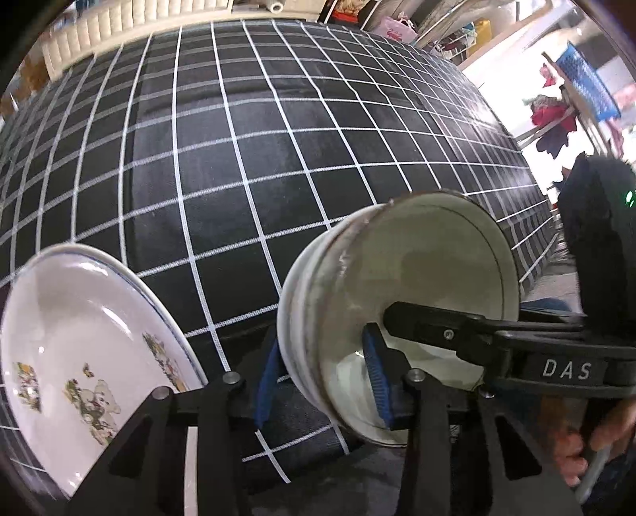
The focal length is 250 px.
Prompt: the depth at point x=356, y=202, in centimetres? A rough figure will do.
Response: I'd estimate 18 centimetres.

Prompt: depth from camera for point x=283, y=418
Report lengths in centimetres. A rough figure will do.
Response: Looks like 13 centimetres.

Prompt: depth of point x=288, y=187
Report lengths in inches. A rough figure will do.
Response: Roughly 6 inches.

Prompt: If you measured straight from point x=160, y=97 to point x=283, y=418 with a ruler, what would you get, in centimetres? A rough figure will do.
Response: Estimated: 28 centimetres.

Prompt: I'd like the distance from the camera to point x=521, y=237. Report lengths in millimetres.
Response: Roughly 280 millimetres.

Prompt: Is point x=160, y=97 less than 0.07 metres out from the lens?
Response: Nope.

